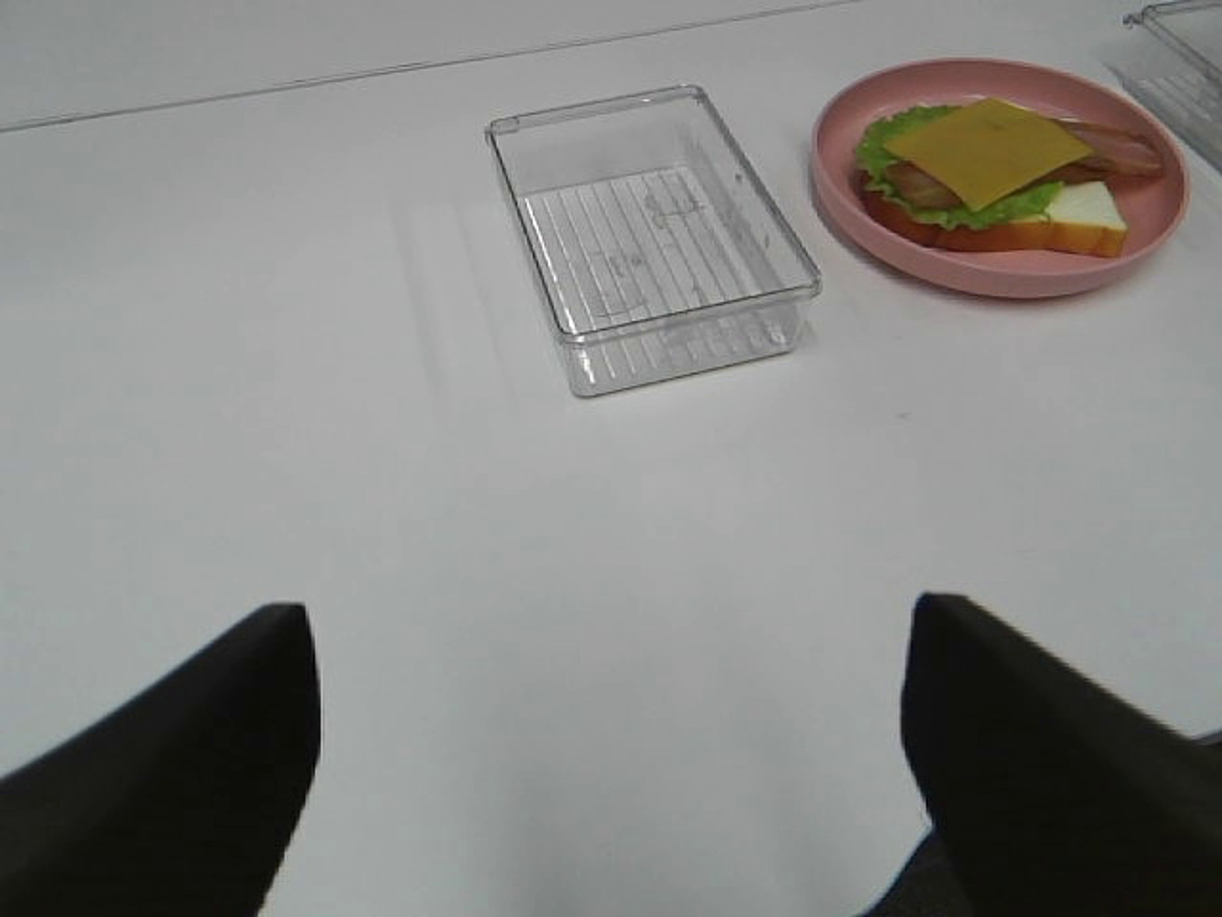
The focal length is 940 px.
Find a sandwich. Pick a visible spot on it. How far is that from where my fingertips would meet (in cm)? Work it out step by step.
Where the fingertips would meet: pixel (607, 663), depth ≈ 12.1 cm
Sandwich: pixel (982, 176), depth ≈ 52.4 cm
Forward = object depth - fingertip depth = 52.4 - 12.1 = 40.3 cm
Right of the fingertips ≈ 20.7 cm
Down from the fingertips ≈ -16.4 cm
Total distance = sqrt(forward^2 + right^2 + down^2) = sqrt(40.3^2 + 20.7^2 + (-16.4)^2) = 48.2 cm
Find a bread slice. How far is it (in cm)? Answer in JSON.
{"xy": [1079, 224], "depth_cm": 51.6}
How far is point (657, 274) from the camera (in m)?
0.533
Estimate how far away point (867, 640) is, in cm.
38.5
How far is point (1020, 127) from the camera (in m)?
0.552
